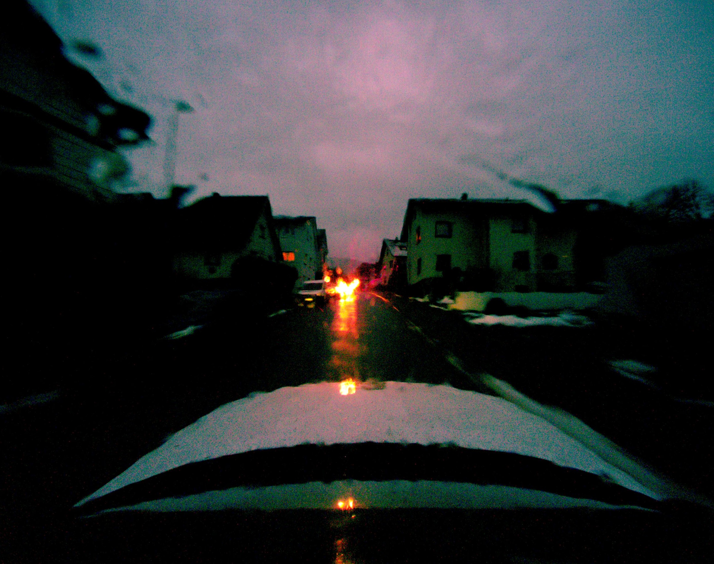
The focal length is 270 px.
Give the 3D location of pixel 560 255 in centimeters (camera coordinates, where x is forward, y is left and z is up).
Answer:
(2176, -1621, 199)

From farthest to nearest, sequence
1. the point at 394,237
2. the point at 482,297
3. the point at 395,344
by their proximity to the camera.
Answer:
the point at 394,237 → the point at 482,297 → the point at 395,344

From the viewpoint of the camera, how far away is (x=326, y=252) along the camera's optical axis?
6765cm

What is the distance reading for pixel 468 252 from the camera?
69.7 ft

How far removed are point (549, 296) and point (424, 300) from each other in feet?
24.7

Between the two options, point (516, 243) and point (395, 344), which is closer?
point (395, 344)

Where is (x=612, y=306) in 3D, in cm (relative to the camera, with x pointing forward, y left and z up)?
(966, -904, -95)

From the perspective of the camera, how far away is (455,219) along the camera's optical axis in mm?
22129

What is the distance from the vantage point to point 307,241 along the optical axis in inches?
1349

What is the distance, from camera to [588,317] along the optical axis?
9190 millimetres

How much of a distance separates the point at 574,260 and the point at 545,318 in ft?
56.1

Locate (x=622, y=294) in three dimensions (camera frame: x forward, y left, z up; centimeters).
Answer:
(924, -903, -49)

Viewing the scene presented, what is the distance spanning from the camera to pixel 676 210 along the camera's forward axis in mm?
48378

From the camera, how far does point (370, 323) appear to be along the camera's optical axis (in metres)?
10.0

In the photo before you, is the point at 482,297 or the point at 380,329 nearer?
the point at 380,329

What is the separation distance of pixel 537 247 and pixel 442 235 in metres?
6.99

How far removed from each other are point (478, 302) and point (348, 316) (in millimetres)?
6443

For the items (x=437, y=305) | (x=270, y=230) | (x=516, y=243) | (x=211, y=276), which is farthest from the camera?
(x=270, y=230)

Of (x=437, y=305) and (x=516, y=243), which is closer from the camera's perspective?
(x=437, y=305)

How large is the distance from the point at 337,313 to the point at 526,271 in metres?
15.5

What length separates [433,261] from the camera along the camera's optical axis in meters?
22.0

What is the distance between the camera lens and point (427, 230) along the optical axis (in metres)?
22.1

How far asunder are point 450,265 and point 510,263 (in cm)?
434
